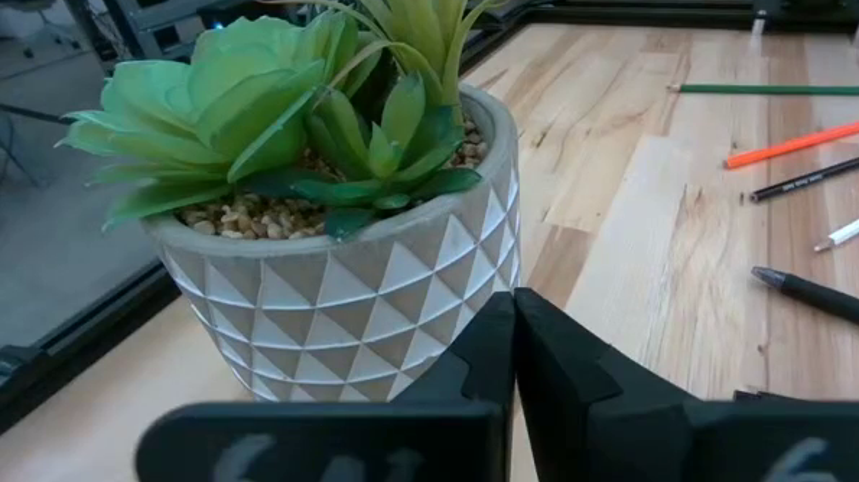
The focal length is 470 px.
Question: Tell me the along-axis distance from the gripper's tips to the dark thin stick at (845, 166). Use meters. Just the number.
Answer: 0.234

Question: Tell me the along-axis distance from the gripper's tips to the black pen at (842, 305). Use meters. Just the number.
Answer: 0.110

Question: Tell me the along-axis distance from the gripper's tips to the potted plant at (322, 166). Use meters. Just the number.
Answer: 0.044

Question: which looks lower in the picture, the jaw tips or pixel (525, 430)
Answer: pixel (525, 430)

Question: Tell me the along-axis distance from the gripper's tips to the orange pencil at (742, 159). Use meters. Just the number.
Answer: 0.255

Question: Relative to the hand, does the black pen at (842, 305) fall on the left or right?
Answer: right

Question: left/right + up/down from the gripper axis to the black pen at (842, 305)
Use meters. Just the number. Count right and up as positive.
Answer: 0.179, -0.061

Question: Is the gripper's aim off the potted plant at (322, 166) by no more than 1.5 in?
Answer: no

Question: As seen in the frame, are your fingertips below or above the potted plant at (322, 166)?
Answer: below

